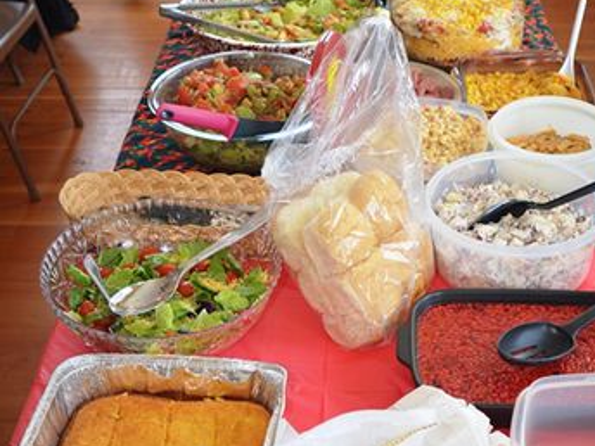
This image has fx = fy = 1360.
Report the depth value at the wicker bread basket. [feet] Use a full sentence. The distance between the camera and the wicker bread basket comes out to 5.7 ft.
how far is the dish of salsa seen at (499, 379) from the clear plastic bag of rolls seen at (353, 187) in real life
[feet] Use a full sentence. A straight line from the clear plastic bag of rolls seen at (353, 187) to the dish of salsa seen at (499, 379) would be 0.9 ft long.
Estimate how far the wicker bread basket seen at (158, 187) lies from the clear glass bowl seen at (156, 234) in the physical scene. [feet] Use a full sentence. The estimated distance from the wicker bread basket seen at (158, 187) to the clear glass bowl seen at (156, 234) is 0.3 ft.
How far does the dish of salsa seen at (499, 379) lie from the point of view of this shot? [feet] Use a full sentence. The photo places the dish of salsa seen at (499, 379) at a depth of 4.8 ft.
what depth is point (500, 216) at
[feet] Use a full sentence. From where the picture was taken, point (500, 216) is about 5.4 ft away.
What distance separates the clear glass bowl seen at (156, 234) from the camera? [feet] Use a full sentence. In camera coordinates, the clear glass bowl seen at (156, 234) has a depth of 5.5 ft.
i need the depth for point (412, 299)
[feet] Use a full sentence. Looking through the camera, point (412, 299) is about 5.2 ft away.
